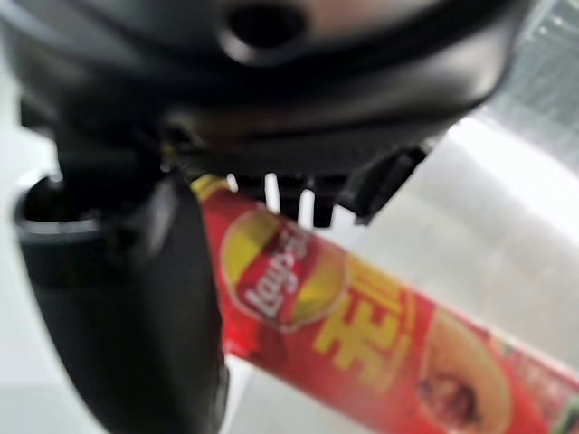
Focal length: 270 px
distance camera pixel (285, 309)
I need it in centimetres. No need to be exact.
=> It's roughly 9 centimetres from the lens.
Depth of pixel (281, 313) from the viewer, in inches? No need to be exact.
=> Roughly 3 inches from the viewpoint.
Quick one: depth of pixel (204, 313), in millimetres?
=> I'd estimate 79 millimetres.
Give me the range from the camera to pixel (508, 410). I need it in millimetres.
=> Close to 87 millimetres.
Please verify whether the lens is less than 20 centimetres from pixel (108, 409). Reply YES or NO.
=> YES.
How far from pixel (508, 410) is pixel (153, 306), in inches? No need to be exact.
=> Straight line: 4 inches.
